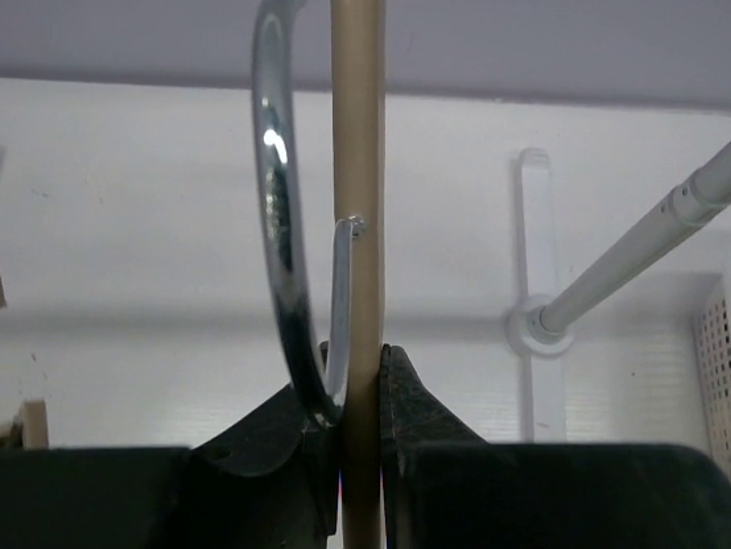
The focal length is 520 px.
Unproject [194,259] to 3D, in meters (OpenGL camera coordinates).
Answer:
(-0.161, 0.014, -0.494)

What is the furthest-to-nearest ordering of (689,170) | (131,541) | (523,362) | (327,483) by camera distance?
(689,170), (523,362), (327,483), (131,541)

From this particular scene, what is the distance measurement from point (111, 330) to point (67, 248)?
94 mm

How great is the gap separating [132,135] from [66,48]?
0.10m

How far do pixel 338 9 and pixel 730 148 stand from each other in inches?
7.43

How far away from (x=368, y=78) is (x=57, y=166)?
0.52 m

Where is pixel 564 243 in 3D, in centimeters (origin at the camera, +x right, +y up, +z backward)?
(20.1, 3.1, -51.6)

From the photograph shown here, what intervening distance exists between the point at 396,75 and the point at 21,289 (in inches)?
16.43

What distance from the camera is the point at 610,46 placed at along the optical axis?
1.647 ft

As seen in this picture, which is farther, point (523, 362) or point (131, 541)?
point (523, 362)

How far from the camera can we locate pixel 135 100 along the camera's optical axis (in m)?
0.55

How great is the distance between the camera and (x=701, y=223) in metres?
0.24

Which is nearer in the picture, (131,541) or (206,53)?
(131,541)

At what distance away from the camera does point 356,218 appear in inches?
4.48

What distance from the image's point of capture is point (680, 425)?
0.46m

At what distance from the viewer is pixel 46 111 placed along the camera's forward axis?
1.777ft

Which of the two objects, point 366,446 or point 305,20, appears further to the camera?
point 305,20

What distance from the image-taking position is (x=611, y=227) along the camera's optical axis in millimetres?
525

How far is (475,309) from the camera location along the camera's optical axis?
1.600 ft

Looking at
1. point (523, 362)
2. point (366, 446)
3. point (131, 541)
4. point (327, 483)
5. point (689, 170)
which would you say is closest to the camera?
point (131, 541)

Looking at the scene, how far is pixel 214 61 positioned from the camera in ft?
1.76

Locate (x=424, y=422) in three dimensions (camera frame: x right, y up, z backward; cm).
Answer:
(1.0, -2.5, -8.7)

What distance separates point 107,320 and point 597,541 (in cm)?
50.5
